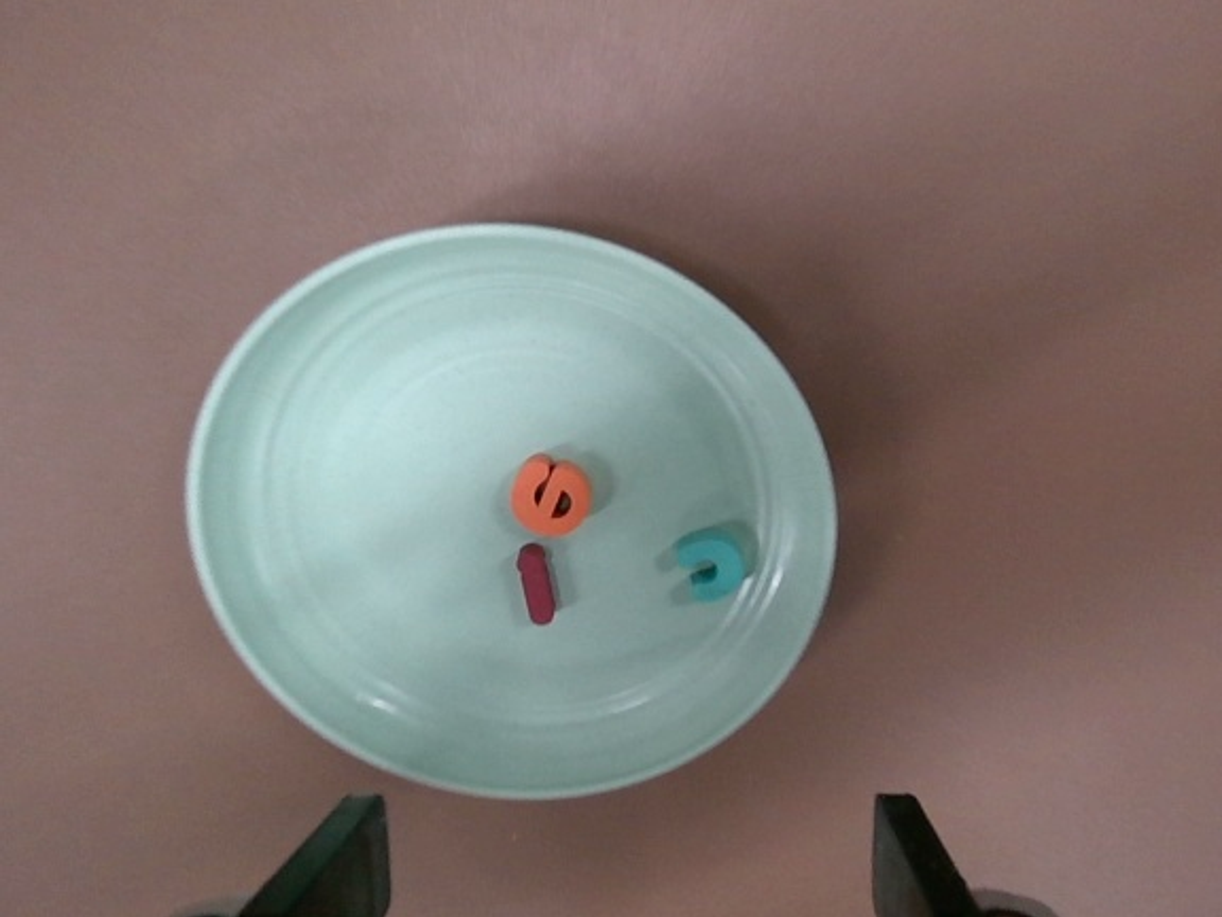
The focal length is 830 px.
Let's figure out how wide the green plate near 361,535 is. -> Approximately 19.6 cm
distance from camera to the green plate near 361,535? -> Approximately 27.0 cm
